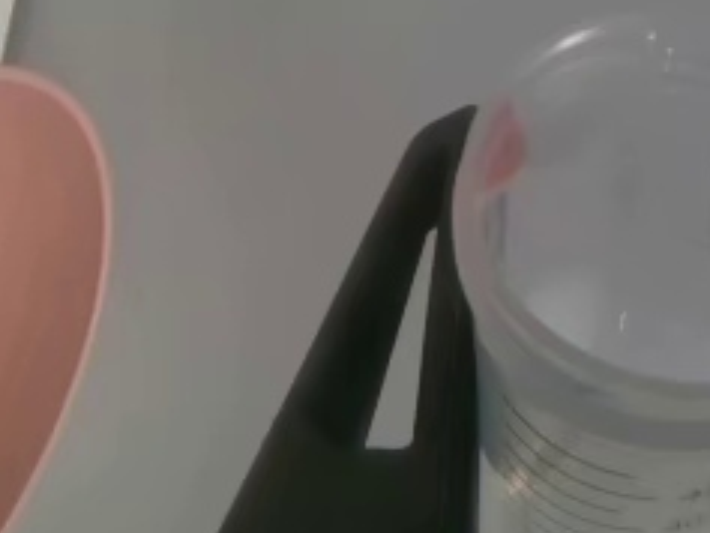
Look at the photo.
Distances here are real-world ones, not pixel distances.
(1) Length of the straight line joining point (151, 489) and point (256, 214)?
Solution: 10.8 centimetres
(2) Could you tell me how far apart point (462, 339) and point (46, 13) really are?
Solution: 26.9 centimetres
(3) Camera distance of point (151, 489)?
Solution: 36.1 centimetres
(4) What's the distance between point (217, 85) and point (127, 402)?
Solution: 11.5 centimetres
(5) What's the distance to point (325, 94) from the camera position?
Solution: 30.9 centimetres
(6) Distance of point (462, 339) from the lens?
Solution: 9.4 centimetres
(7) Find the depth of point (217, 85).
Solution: 31.7 centimetres
